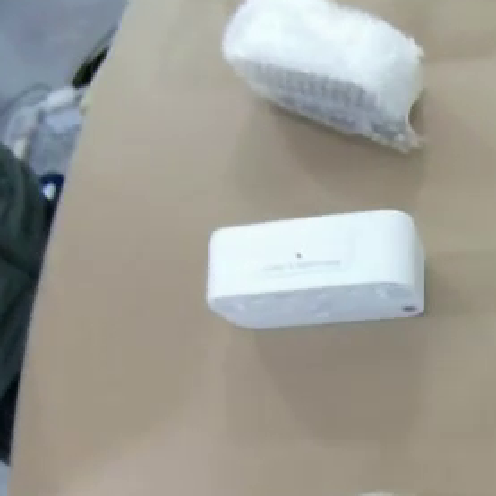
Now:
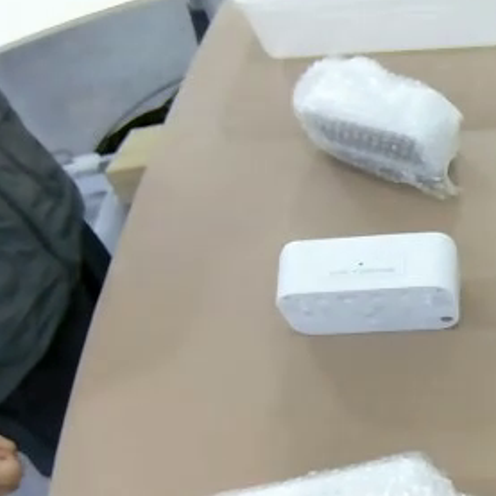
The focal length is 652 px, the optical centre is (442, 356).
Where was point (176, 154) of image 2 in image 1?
[108, 116]
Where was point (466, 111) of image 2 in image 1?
[429, 44]
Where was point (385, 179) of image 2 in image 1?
[337, 130]
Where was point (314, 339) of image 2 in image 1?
[260, 333]
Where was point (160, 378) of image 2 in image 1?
[99, 385]
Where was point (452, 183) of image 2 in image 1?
[415, 132]
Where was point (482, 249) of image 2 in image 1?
[453, 214]
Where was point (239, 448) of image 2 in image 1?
[185, 466]
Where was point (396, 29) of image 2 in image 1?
out of view
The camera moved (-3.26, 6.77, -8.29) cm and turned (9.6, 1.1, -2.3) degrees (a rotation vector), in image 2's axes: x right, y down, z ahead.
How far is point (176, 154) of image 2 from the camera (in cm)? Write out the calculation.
Same point in image 1: (108, 116)
Lens distortion: too large to triangulate
Depth by eye ≈ 64.3 cm
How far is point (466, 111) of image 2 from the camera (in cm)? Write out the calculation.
Same point in image 1: (429, 44)
Lens distortion: too large to triangulate
Depth by eye ≈ 62.6 cm
